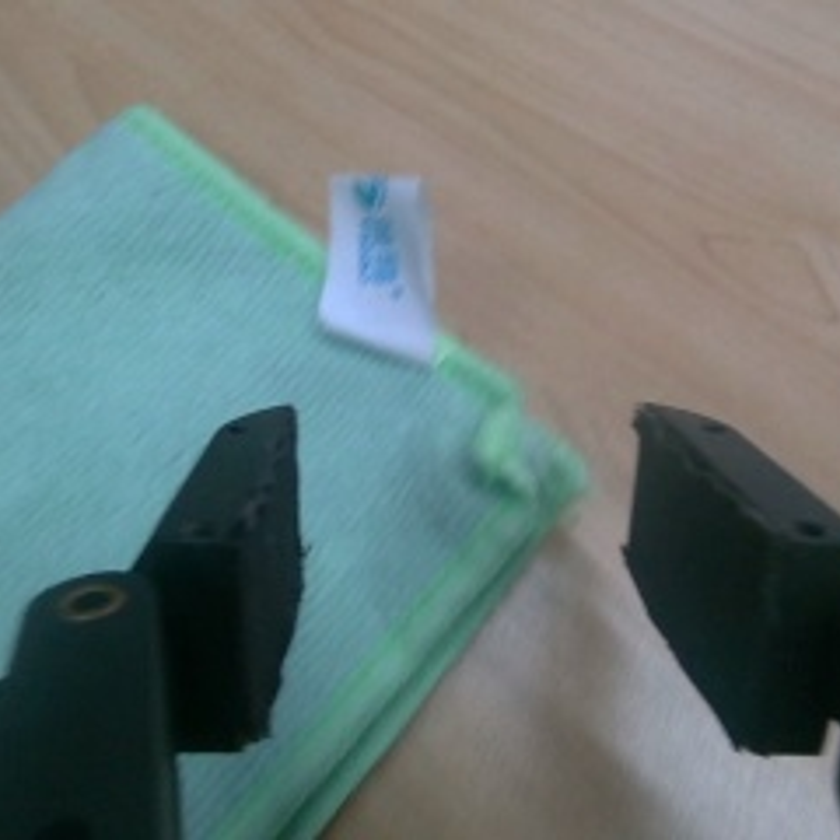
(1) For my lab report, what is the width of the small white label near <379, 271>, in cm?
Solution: roughly 2.1 cm
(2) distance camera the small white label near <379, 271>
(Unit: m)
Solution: It's about 0.158 m away.
